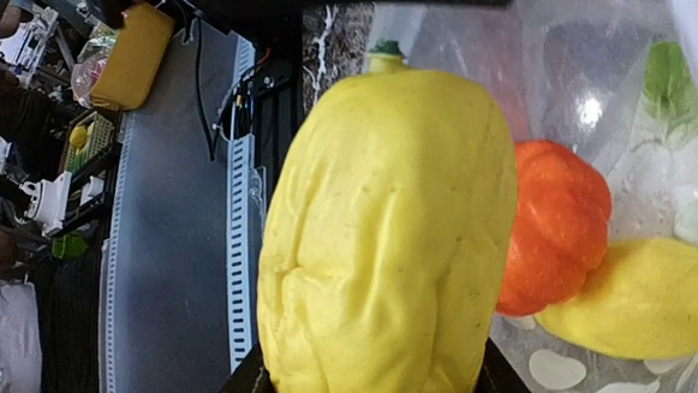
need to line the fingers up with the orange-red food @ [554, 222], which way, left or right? Right
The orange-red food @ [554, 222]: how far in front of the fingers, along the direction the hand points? 5.7 centimetres
